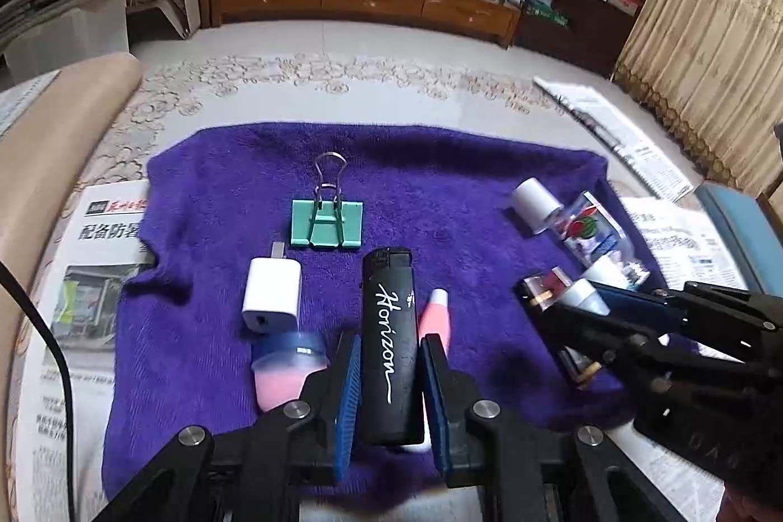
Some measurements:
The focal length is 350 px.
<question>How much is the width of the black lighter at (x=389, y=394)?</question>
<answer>~1.9 centimetres</answer>
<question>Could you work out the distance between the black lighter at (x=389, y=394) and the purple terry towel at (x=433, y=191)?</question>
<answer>~16.8 centimetres</answer>
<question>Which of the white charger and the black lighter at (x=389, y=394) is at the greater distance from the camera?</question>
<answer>The white charger</answer>
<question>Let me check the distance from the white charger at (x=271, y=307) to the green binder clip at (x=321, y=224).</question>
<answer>~6.6 centimetres</answer>
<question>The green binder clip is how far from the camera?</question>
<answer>~19.6 centimetres</answer>
